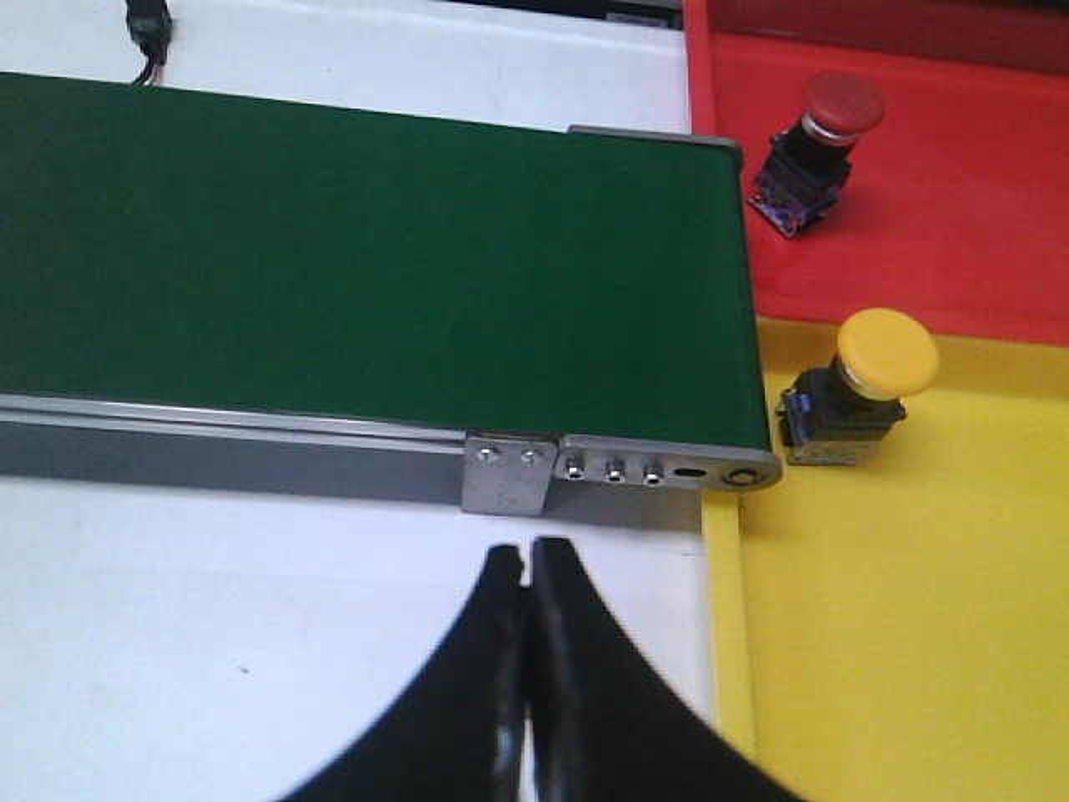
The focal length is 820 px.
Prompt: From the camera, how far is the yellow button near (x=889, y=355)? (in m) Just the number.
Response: 0.307

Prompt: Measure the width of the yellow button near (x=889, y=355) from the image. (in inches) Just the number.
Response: 1.4

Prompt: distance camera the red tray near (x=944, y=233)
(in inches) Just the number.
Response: 17.6

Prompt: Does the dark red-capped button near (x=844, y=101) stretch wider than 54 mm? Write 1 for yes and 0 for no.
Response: 0

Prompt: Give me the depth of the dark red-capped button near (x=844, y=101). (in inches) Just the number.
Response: 14.8

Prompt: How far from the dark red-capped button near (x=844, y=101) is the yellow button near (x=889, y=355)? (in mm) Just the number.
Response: 136

